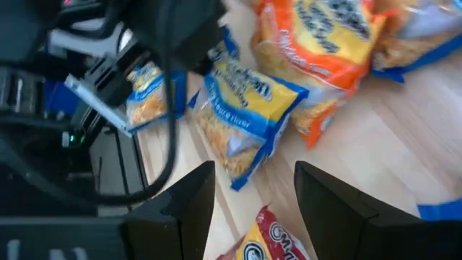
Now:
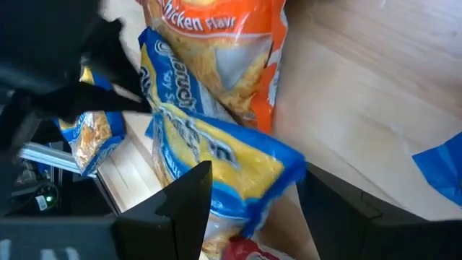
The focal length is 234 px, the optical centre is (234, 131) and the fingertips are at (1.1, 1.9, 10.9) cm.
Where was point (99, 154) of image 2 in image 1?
[154, 121]
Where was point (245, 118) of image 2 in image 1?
[299, 131]
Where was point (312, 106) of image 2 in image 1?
[354, 148]
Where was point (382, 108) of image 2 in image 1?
[405, 171]
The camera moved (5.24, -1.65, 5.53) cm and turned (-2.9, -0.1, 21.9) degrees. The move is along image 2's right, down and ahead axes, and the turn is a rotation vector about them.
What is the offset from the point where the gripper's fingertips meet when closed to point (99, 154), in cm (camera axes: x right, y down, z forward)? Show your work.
In image 1: (154, 121)
Lens distortion: small
With the camera's turn undone = (154, 121) rotated by (2.9, 0.1, -21.9) degrees = (154, 140)
Parallax in x = 154 - 99 = 55 px
Pixels from centre = 154 - 234 = -80 px
Depth = (focal length × move right - pixels from centre × move ahead) / parallax = (234 × 5.24 - (-80) × 5.53) / 55 = (1226.16 - (-442.4)) / 55 = 1668.56 / 55 = 30.3 cm
Right of the camera = (x - centre x) × depth / focal length = (99 - 234) × 30.3 / 234 = -17.5 cm
Down from the camera = (y - centre y) × depth / focal length = (154 - 131) × 30.3 / 234 = 3.0 cm
From the fingertips = (right, down, depth) - fingertips = (-17.5, 3.0, 30.3) - (1.1, 1.9, 10.9) = (-18.6, 1.1, 19.4) cm
Is that point where the fingertips would close? no
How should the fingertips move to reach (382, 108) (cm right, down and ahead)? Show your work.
In image 1: (405, 171)
Lens distortion: small
With the camera's turn undone = (405, 171) rotated by (2.9, 0.1, -21.9) degrees = (406, 93)
Parallax in x = 406 - 382 = 24 px
Pixels from centre = 406 - 234 = 172 px
Depth = (focal length × move right - pixels from centre × move ahead) / parallax = (234 × 5.24 - 172 × 5.53) / 24 = (1226.16 - 951.16) / 24 = 275 / 24 = 11.5 cm
Right of the camera = (x - centre x) × depth / focal length = (382 - 234) × 11.5 / 234 = 7.3 cm
Down from the camera = (y - centre y) × depth / focal length = (108 - 131) × 11.5 / 234 = -1.1 cm
From the fingertips = (right, down, depth) - fingertips = (7.3, -1.1, 11.5) - (1.1, 1.9, 10.9) = (6.2, -3.0, 0.6) cm
Is that point where the fingertips would close? no
